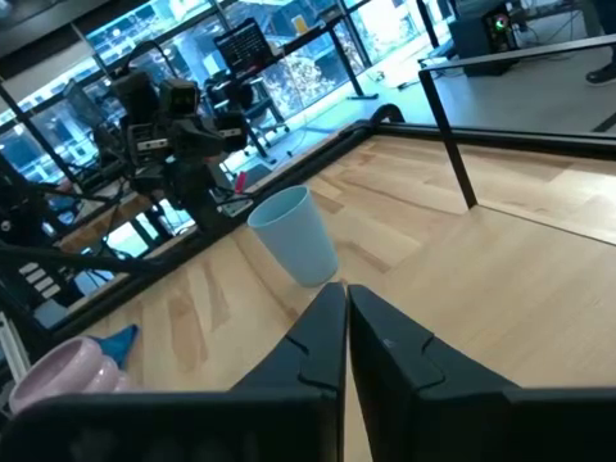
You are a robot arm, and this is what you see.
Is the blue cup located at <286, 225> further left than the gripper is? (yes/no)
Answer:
Yes.
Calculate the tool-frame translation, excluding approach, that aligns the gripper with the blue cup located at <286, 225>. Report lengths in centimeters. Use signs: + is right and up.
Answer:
-4, -9
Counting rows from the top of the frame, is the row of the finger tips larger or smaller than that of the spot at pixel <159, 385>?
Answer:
Smaller.
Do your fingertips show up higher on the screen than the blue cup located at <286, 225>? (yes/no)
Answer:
No.
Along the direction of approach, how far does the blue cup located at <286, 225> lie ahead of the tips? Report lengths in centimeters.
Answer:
32
